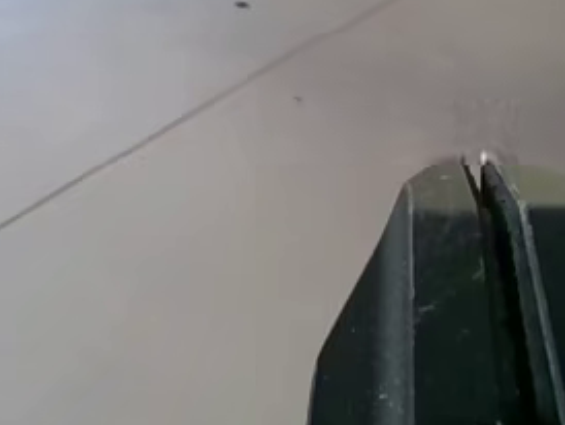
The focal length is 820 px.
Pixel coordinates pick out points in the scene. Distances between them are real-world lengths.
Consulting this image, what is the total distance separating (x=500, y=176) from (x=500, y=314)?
2.0 cm

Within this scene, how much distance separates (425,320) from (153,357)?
14.4 cm

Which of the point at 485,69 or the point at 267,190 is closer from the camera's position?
the point at 267,190

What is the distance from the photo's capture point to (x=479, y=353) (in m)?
0.062

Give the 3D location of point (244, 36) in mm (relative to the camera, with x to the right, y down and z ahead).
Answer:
(-15, -70, 325)

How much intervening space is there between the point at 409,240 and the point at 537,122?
0.235 meters

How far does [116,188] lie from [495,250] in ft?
0.613

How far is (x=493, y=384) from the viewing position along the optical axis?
2.37 inches

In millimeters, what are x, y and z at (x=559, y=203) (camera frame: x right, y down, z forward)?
(26, -1, 75)

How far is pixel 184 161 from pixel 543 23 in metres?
0.189

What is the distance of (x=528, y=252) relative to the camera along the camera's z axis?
0.232 feet

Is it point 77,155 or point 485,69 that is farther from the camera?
point 485,69

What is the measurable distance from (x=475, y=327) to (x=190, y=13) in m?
0.292

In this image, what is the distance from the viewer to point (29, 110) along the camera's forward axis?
0.893 feet

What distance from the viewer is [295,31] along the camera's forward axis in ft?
1.086

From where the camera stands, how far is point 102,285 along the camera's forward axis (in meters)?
0.218

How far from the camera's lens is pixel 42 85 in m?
0.284

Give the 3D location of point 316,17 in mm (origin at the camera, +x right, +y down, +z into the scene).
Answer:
(15, -83, 342)

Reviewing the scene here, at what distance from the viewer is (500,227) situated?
0.076m

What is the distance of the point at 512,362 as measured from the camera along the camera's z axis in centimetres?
6.3
